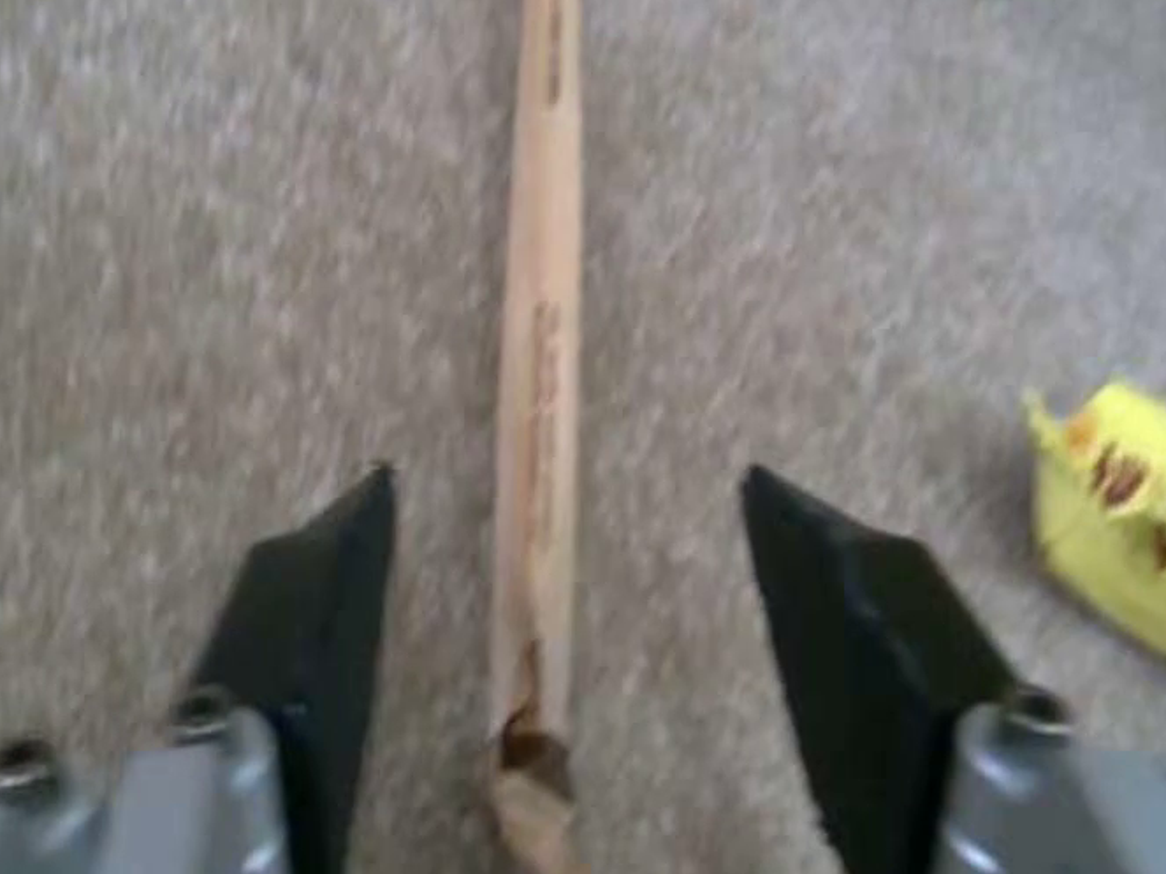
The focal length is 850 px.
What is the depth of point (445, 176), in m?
0.204
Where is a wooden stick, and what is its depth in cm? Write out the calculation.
Pixel: (537, 347)
Edges: (498, 398), (579, 399)
Apparent span = sqrt((579 - 498)^2 + (399 - 398)^2) = 81 px
True span: about 1.6 cm
Depth = focal length * true span / apparent span = 850 * 1.6 / 81 = 16.8 cm
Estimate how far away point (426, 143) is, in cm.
20.6
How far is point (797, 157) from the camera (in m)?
0.261
